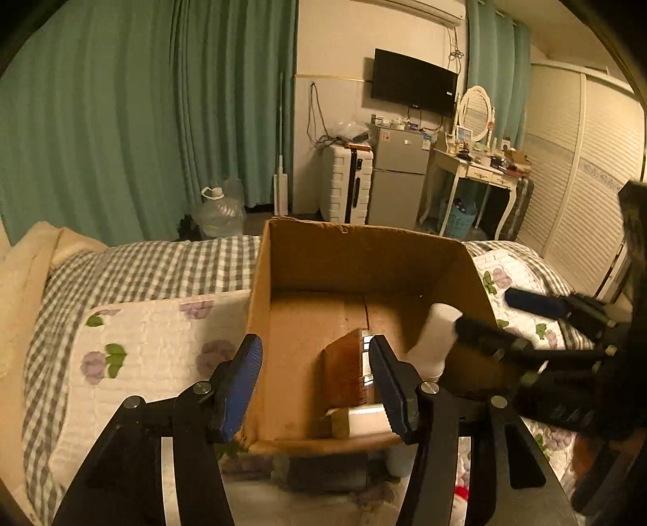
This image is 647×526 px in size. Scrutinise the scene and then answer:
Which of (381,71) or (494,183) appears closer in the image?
(381,71)

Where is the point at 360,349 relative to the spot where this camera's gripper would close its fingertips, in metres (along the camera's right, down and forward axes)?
(0.042, 0.029, 0.080)

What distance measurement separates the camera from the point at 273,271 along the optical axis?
0.269 meters

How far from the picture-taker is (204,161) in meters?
1.741

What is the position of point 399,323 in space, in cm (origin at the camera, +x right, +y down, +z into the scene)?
(10.8, 5.8, 29.6)

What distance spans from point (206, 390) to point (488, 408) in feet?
0.322

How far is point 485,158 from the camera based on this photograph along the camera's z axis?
4.882 ft

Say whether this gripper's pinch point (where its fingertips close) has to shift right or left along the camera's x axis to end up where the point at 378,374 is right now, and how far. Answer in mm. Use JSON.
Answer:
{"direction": "right", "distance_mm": 28}

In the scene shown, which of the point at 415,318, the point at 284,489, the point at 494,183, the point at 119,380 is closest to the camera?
the point at 284,489

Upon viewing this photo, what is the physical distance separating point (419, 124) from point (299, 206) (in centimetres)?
126.3

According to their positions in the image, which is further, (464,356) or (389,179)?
(389,179)

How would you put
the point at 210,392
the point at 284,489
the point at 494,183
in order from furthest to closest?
the point at 494,183 → the point at 284,489 → the point at 210,392

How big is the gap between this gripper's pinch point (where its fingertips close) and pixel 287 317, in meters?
0.155

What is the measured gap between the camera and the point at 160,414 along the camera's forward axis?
62mm

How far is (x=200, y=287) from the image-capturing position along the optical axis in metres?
0.308

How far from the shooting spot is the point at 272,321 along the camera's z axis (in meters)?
0.277

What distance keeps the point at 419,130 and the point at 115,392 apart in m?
2.009

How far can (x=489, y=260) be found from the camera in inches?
14.86

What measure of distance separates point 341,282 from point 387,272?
5.5cm

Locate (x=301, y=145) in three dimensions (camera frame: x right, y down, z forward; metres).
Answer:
(-0.100, -1.027, 1.745)

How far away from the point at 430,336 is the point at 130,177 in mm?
1506

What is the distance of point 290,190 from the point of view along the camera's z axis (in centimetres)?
199.3

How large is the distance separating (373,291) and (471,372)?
15.9 cm

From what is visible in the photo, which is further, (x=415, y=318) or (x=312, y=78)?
(x=312, y=78)

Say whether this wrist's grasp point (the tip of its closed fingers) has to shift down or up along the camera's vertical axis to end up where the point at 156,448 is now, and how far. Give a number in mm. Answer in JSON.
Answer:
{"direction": "down", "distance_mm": 22}

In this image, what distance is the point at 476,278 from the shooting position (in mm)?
220

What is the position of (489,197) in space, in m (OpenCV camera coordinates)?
(1.706, -0.771, 1.887)
